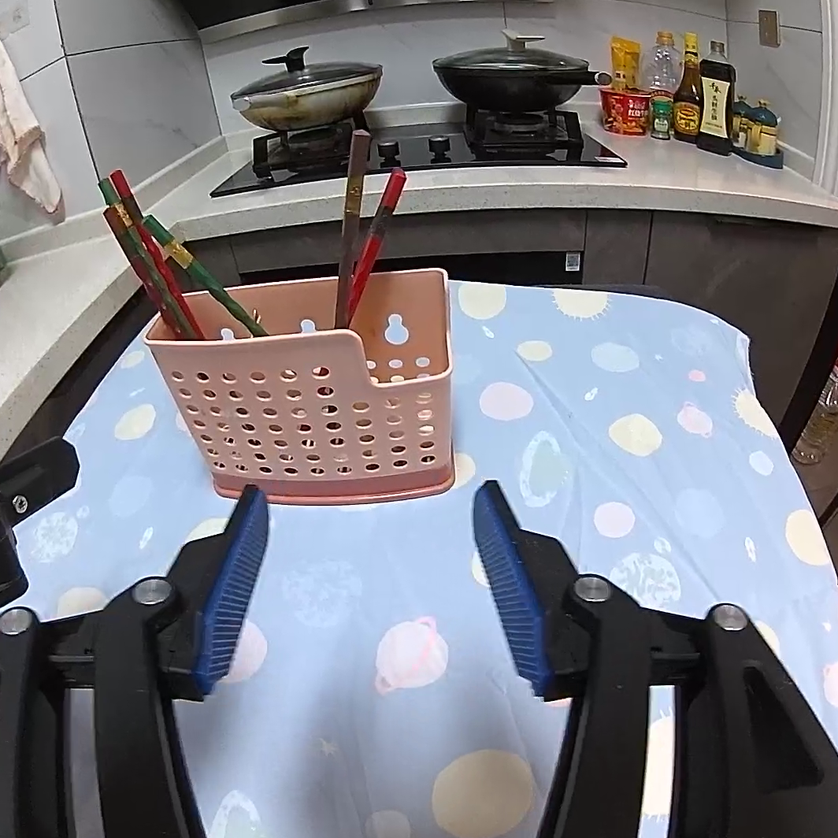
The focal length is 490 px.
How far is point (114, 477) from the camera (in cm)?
38.3
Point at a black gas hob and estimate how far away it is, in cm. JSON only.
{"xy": [487, 139], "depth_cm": 85.4}
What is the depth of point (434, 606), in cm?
27.1
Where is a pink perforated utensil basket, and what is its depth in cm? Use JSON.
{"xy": [313, 413], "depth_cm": 29.2}
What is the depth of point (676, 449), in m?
0.33
